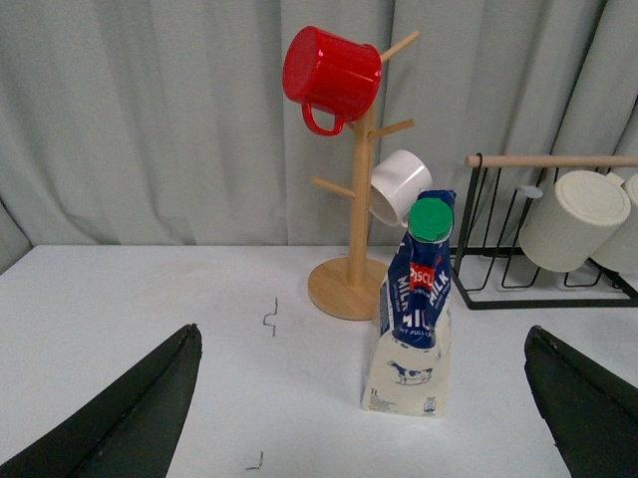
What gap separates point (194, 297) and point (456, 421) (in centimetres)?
33.9

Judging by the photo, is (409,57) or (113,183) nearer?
(409,57)

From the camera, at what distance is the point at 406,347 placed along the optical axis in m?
0.301

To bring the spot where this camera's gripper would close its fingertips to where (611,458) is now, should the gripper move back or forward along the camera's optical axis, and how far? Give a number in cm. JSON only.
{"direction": "back", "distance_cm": 2.7}

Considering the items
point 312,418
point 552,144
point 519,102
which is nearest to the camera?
point 312,418

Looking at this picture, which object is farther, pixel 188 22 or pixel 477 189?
pixel 477 189

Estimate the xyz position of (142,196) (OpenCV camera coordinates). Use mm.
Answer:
(-248, -68, 557)

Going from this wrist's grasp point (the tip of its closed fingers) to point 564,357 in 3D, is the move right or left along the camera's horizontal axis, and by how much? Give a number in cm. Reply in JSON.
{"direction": "right", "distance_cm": 4.5}

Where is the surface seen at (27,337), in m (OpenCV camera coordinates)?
(-0.337, 0.106, 0.455)

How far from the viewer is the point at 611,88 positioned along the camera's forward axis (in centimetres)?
46.8

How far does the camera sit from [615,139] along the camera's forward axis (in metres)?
0.512

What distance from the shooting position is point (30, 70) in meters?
0.462

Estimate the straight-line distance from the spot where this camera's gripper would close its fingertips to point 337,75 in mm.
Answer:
300

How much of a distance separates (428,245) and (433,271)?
2.0 cm

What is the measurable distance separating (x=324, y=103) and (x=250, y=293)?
0.268 meters

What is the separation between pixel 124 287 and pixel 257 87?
31.6cm

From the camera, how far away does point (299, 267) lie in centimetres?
57.3

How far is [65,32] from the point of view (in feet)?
1.417

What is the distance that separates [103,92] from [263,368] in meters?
0.373

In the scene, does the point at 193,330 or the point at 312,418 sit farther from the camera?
the point at 312,418

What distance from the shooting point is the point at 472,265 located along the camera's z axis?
1.893 feet

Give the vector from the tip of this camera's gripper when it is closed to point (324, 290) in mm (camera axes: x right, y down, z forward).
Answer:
(-2, 36, 406)

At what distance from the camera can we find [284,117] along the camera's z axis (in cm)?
48.1

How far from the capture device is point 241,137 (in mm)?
507

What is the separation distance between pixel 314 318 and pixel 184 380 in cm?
39.8

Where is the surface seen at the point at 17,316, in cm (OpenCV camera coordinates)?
(-37.1, 8.7, 48.5)

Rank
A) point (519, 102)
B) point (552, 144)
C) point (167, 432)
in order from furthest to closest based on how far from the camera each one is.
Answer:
1. point (552, 144)
2. point (519, 102)
3. point (167, 432)
